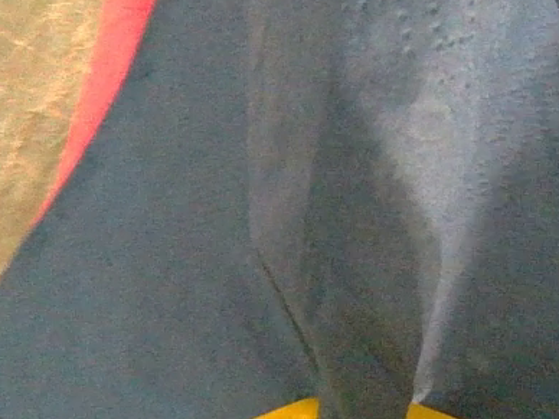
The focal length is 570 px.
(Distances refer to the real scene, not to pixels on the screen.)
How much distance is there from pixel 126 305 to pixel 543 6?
0.10 metres

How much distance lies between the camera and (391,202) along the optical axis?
7.4cm

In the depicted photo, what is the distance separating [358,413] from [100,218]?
84 mm

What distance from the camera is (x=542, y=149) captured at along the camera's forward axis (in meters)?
0.10

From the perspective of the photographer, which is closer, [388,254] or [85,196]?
[388,254]

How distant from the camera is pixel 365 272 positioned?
0.240 feet

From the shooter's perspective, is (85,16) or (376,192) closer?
(376,192)

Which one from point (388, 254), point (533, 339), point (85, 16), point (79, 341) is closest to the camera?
point (388, 254)

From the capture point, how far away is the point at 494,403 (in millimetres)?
98

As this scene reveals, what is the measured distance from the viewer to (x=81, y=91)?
207 mm

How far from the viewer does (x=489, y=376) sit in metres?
0.10

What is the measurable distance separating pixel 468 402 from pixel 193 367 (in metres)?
0.06

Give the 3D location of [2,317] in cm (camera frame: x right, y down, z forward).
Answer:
(-6.0, 2.4, 13.2)

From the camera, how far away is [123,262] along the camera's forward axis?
0.423 ft

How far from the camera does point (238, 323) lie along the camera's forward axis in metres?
0.12

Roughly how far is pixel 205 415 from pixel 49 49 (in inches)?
5.96

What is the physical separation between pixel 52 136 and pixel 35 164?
0.01 m

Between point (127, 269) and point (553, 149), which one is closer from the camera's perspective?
point (553, 149)

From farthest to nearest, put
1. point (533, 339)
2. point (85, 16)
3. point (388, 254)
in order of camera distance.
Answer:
point (85, 16) → point (533, 339) → point (388, 254)

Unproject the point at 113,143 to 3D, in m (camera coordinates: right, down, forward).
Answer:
(-0.037, -0.015, 0.132)

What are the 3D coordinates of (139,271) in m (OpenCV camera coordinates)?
(-0.030, 0.014, 0.128)

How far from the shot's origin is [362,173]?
0.243 ft
